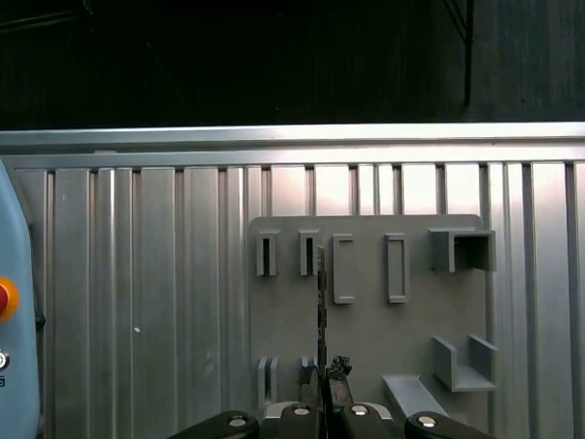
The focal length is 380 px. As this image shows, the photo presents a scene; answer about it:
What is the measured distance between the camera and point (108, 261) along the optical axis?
1.133ft

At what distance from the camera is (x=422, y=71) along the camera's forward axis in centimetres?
116.6

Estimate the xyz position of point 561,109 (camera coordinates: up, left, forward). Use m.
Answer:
(0.339, -0.829, 1.159)

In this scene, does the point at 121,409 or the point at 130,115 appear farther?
the point at 130,115

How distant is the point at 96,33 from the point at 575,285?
4.498 feet

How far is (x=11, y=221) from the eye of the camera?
1.022 ft

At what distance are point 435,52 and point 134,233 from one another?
3.731 feet

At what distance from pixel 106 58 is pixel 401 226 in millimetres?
1195

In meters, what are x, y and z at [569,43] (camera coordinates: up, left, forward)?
(0.547, -0.863, 1.174)

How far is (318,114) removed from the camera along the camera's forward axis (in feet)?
3.82

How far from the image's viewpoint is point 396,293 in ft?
1.07

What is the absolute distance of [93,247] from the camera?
346mm

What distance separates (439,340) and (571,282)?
0.14 meters

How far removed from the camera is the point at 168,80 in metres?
1.18

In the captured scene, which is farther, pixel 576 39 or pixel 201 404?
pixel 576 39

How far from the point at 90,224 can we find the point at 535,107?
1.28 m

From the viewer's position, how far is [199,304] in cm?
34.3

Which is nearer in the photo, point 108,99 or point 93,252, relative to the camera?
point 93,252

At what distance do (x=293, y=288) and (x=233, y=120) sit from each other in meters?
0.92

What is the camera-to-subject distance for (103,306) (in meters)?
0.34

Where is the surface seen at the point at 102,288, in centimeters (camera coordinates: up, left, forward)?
(-6.2, 17.2, 34.5)
